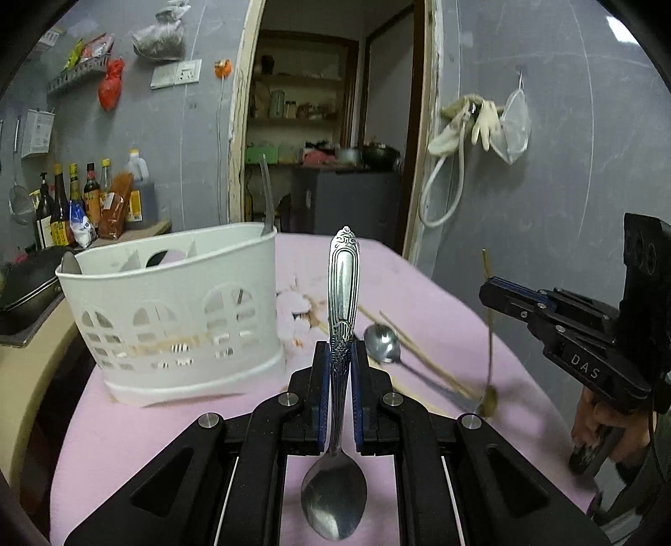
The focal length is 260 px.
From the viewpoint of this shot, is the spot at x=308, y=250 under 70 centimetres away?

yes

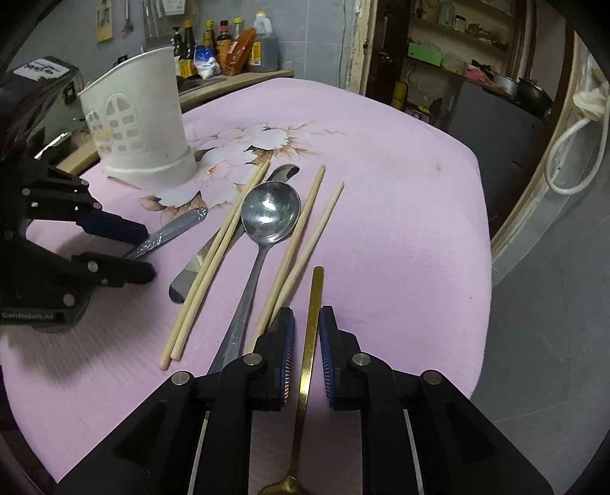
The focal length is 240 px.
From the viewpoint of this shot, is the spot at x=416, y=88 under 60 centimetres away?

no

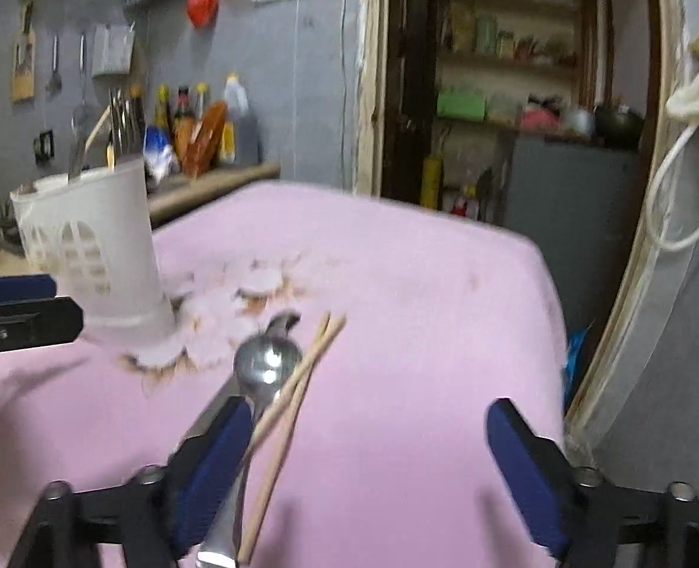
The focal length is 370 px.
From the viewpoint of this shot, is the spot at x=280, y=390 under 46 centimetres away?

yes

